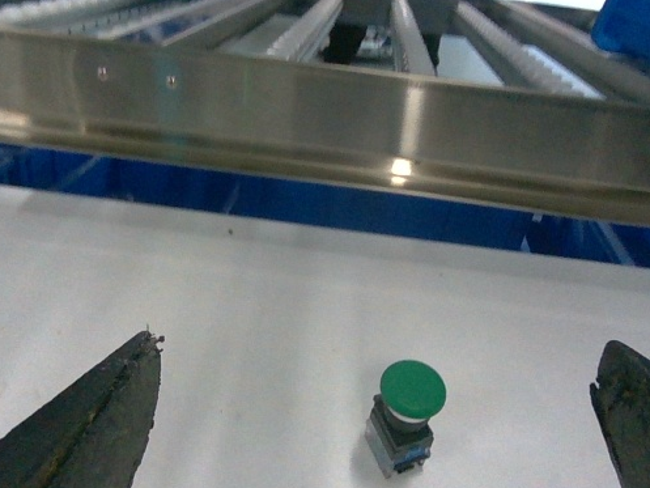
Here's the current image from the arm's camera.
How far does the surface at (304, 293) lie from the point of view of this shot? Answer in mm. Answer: 454
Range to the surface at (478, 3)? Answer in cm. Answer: 118.8
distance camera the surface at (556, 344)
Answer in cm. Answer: 43.6
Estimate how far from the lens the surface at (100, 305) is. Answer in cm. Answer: 42.5
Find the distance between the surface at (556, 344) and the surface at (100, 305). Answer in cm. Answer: 37.7
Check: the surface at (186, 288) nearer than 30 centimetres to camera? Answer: no
